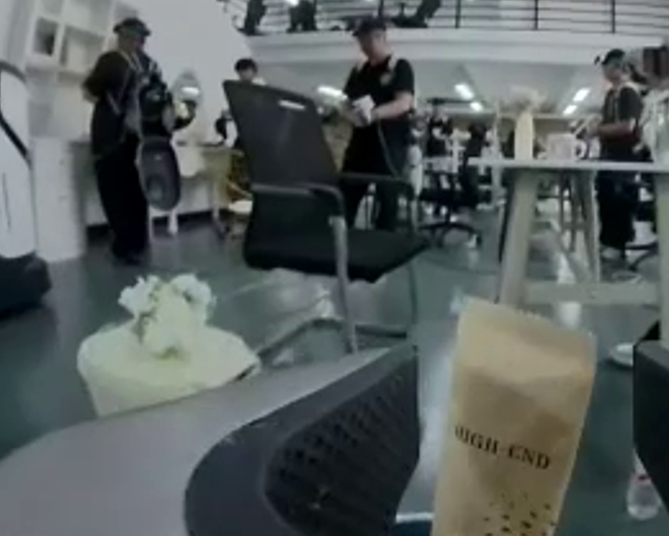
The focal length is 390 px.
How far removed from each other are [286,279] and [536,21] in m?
5.034

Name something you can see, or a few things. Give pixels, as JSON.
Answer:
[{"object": "tan paper-wrapped toothbrush", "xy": [503, 496]}]

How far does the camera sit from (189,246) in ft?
10.761

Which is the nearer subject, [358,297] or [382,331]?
[382,331]

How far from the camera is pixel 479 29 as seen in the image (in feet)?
15.080

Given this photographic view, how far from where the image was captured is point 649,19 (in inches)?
138.48

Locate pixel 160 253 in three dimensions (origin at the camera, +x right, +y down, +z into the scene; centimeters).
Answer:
(-124.3, -6.2, 301.1)

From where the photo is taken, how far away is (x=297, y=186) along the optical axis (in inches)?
44.36

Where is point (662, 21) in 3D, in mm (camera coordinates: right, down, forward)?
(4497, -3493, 3432)

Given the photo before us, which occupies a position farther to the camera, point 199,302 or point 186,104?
point 186,104

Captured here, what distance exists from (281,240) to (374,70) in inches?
56.63

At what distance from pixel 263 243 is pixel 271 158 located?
0.868 feet

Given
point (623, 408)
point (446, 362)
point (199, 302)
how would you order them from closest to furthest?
point (199, 302) < point (623, 408) < point (446, 362)

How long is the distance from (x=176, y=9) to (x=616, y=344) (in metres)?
4.417

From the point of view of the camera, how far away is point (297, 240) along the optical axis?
1320 millimetres

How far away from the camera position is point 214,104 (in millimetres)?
4259

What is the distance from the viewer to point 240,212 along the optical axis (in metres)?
2.011

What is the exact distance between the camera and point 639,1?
3.485m
